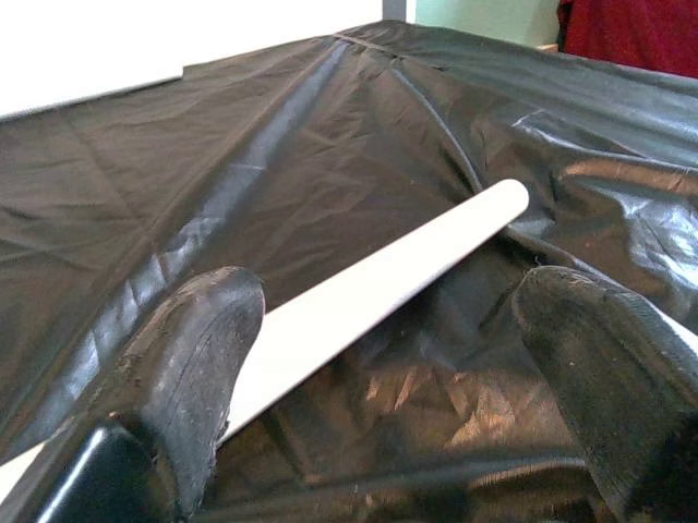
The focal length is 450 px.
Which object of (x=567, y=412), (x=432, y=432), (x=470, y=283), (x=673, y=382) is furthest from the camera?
(x=470, y=283)

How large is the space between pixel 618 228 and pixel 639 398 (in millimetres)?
241

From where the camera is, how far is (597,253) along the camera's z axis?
0.837ft

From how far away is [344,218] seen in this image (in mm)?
304

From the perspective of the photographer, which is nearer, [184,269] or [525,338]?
[525,338]

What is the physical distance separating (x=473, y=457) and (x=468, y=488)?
0.012m

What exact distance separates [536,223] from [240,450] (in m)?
0.215

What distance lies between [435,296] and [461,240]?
39 mm

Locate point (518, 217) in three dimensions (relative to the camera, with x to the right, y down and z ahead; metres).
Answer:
(0.106, -0.028, 0.289)

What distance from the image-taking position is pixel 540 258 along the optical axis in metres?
0.257

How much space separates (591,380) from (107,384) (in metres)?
0.076

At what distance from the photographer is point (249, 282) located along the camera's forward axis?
0.303 feet

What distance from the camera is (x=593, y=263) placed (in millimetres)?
249

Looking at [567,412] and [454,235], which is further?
[454,235]

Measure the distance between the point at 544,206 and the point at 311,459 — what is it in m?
0.219

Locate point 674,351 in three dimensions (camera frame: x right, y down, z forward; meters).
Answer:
(0.045, 0.013, 0.063)

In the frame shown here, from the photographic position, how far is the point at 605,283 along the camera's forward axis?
0.260 ft

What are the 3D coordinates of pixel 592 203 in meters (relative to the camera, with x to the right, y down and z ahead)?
(0.157, -0.038, 0.293)

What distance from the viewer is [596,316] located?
0.074 meters

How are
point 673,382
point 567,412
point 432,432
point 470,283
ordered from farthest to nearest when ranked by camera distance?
point 470,283 > point 432,432 > point 567,412 > point 673,382

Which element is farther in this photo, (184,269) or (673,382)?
(184,269)

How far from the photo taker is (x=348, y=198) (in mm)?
324

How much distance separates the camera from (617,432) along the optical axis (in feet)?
0.230
